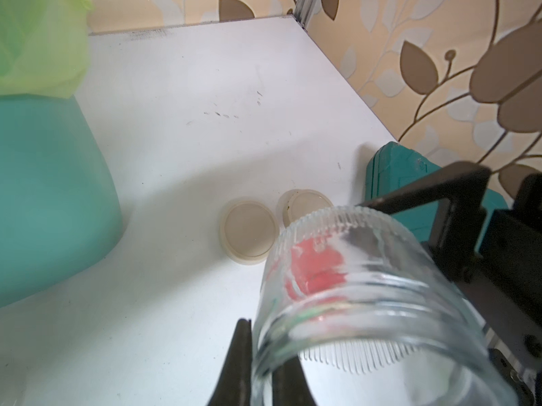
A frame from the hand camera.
(1) Give me the depth of the spot at pixel (x=159, y=31). Round it. Write numbers in words.
Solution: sixteen inches
(2) How far is the spot at pixel (x=441, y=52) from the spot at pixel (x=185, y=197)? Round it. Write numbers in words.
Solution: twenty-one inches
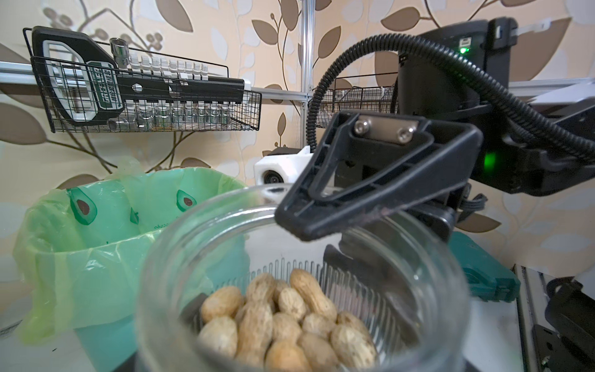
(3) Give me the depth of the spot at pixel (x=120, y=141). Round it. Write numbers in words.
Solution: eighteen inches
(4) How far is the spot at pixel (x=219, y=80) from the spot at pixel (x=119, y=33)? Round it. Write numbers in words.
Solution: nine inches
